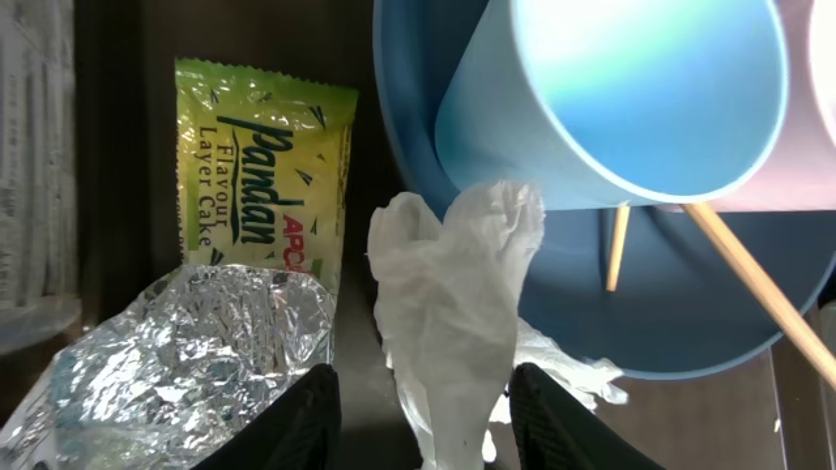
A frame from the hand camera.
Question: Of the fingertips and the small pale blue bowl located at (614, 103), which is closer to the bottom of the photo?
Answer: The fingertips are nearer the bottom of the photo than the small pale blue bowl located at (614, 103).

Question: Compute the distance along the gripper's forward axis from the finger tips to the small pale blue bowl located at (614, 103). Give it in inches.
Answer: That'd be 3.1 inches.

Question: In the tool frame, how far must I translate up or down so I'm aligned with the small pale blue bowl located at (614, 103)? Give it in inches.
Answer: Shift 1.9 inches up.

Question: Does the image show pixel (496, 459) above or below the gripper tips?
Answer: In the image, pixel (496, 459) is below the gripper tips.

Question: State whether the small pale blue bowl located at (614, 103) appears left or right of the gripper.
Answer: Right, no doubt.

